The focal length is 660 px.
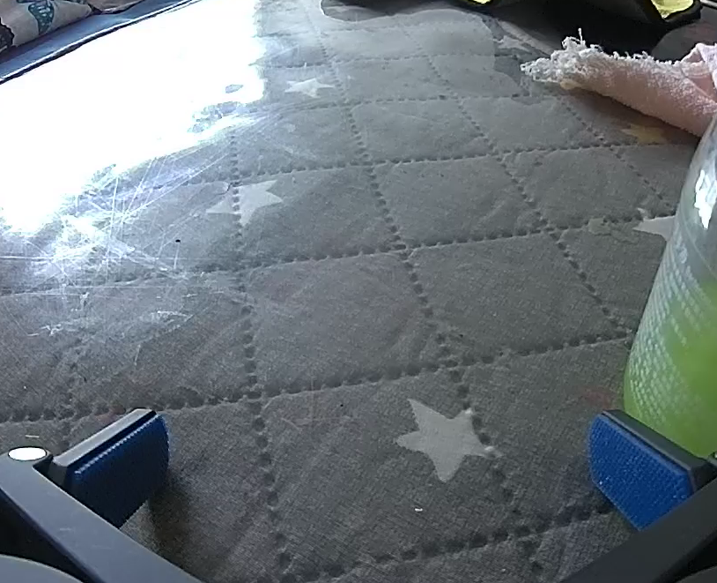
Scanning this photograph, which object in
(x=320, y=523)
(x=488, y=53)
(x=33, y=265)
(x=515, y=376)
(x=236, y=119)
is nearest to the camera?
(x=320, y=523)

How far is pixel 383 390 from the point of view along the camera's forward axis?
17.6cm

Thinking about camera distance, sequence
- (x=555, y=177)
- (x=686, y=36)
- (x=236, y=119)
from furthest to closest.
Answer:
(x=686, y=36), (x=236, y=119), (x=555, y=177)

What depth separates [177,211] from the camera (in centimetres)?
24.0

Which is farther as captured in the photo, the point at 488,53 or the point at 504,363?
the point at 488,53

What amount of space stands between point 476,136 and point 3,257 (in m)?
0.203

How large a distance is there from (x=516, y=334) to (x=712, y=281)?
78mm

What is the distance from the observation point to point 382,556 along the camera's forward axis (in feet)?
0.455

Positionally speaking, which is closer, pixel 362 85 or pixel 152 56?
pixel 362 85

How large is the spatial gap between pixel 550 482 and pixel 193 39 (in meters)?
0.345

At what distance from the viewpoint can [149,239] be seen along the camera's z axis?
0.744 ft

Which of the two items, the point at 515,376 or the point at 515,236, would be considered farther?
the point at 515,236

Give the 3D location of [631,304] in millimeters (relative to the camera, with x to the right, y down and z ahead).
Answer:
(87, 5, 198)

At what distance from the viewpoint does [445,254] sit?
21.9 cm

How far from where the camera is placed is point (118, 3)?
4.941 feet

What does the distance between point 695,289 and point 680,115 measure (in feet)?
0.629

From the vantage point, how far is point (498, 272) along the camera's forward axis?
0.211m

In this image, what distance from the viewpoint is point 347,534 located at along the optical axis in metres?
0.143

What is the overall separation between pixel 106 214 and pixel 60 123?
100 millimetres

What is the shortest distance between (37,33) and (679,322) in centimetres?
159.5

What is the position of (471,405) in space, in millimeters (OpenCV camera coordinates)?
(30, 30, 171)

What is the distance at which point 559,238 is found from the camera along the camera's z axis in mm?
224

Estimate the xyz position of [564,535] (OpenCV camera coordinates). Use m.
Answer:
(0.047, 0.057, 0.140)
